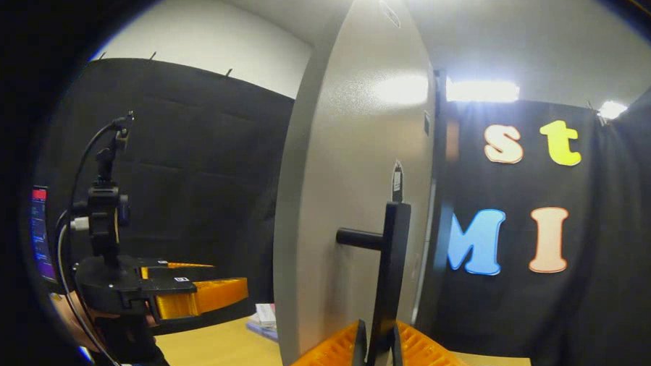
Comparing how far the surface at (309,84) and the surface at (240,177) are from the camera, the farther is the surface at (240,177).
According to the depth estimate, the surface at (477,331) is 473 mm from the camera.
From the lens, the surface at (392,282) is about 106 mm away.
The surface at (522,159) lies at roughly 633 mm from the camera.
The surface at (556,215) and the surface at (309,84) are 858 mm apart.
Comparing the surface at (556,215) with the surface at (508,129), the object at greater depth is the surface at (508,129).
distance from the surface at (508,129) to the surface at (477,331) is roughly 898 mm
